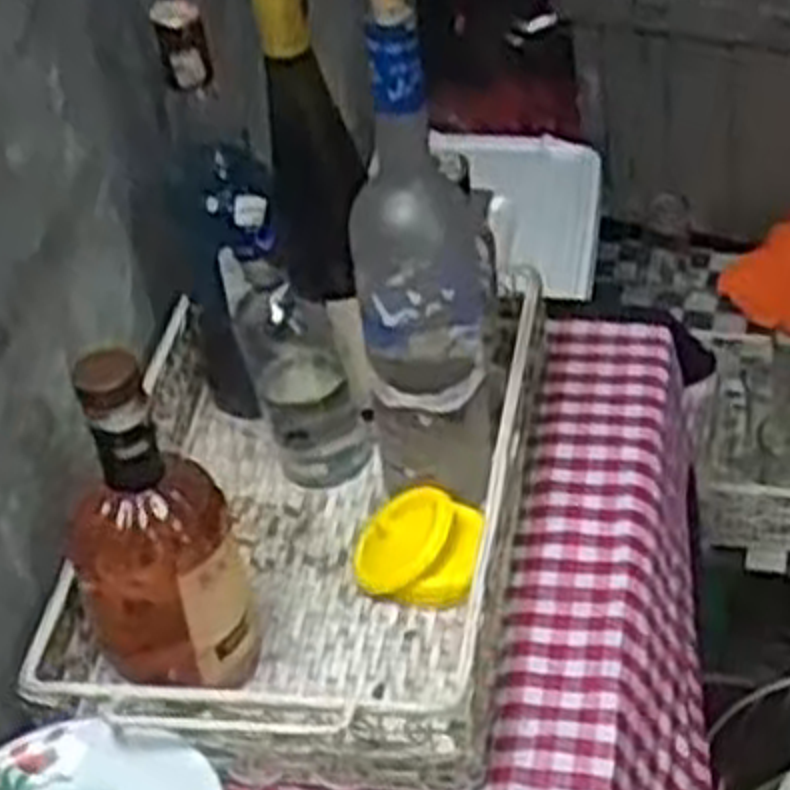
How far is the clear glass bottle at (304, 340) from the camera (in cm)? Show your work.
Endpoints: (232, 196), (338, 486)
Real size ≈ 20.2 cm
Size in the image = √((338 - 232)² + (486 - 196)²) = 309 px
Focal length ≈ 1460 px
Depth = focal length · real size / size in the image = 1460 · 20.2 / 309 = 95.4 cm
